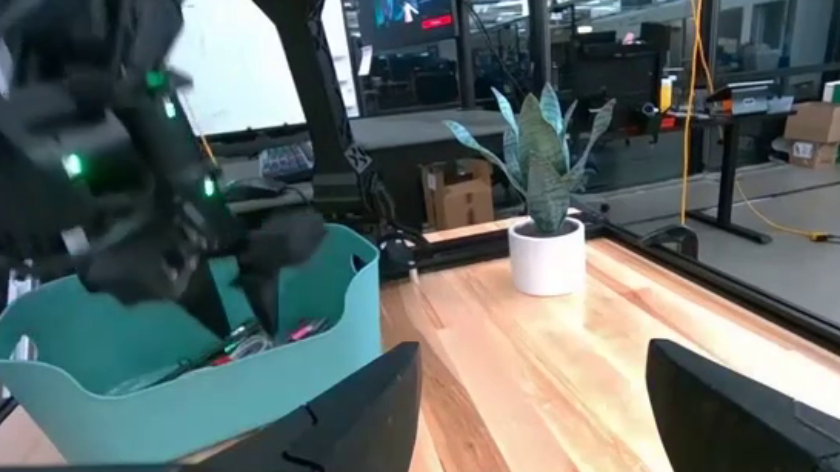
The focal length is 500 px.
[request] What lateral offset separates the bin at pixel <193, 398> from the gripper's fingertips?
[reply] 0.234 m left
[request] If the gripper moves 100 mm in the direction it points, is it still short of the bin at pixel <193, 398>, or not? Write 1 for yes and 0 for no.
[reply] 1
